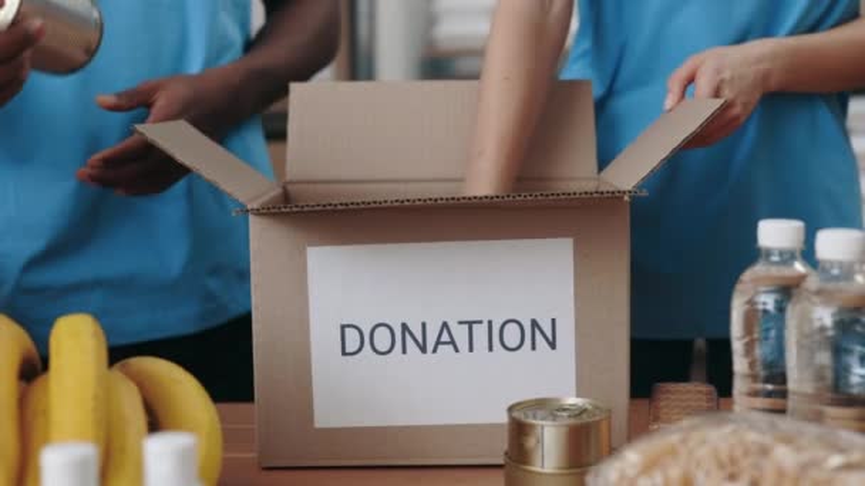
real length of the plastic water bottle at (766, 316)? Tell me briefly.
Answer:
It measures roughly 0.18 m.
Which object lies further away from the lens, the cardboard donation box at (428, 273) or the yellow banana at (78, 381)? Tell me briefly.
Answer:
The cardboard donation box is further away.
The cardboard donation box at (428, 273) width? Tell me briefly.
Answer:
Maybe 0.39 m.
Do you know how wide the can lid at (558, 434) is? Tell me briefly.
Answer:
0.09 m wide.
